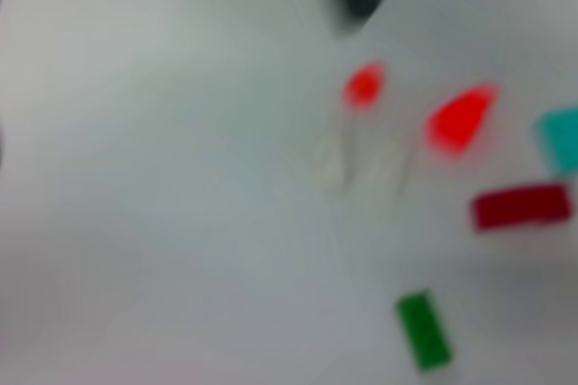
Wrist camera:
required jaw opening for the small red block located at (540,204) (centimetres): 1.7
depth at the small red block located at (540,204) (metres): 0.335
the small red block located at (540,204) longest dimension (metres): 0.048
